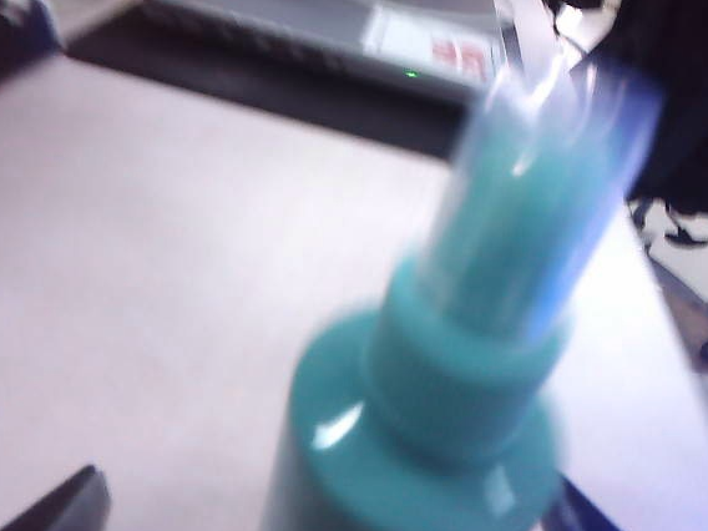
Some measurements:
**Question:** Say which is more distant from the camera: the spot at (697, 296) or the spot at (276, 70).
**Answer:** the spot at (697, 296)

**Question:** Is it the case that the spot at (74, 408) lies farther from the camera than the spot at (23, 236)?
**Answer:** no

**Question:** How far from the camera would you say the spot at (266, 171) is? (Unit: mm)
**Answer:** 255 millimeters

